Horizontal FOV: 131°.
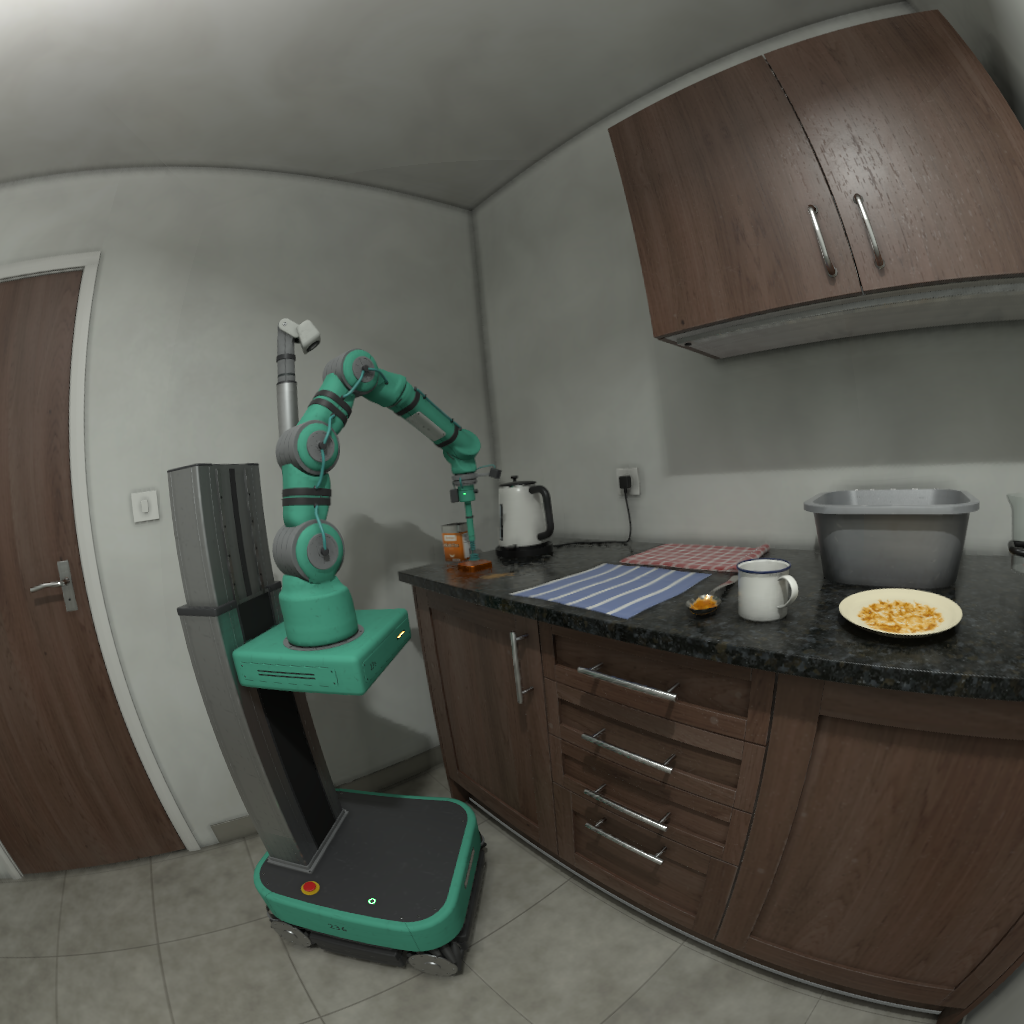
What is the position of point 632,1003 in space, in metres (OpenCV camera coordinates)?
(0.269, 1.097, 0.535)

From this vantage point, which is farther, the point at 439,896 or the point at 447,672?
the point at 447,672

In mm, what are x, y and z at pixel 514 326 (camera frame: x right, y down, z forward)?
(10, -731, 1664)

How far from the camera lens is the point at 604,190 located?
48.20 inches

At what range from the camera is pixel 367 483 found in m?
1.504

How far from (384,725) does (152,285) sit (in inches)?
69.09

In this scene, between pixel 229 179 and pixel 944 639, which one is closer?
pixel 944 639

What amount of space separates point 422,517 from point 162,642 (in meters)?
1.025

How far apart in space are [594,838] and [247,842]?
1226mm

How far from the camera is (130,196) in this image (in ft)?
2.774

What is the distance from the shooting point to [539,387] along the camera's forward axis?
1.611 meters

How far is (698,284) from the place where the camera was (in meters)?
0.762

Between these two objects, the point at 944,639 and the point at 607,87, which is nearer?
the point at 944,639

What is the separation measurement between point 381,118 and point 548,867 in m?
2.447

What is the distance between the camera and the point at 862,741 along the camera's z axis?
16.41 inches

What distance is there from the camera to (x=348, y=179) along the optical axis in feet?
4.451

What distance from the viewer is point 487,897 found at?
94.3 cm

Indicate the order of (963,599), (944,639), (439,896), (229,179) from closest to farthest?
(944,639) → (963,599) → (439,896) → (229,179)

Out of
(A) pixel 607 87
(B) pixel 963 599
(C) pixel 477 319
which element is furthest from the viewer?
(C) pixel 477 319

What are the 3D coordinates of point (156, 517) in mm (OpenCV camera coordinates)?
(-1053, 16, 1037)

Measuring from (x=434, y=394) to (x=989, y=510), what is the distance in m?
1.789

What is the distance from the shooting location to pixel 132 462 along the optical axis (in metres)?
0.988

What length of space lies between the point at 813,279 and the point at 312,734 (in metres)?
1.480
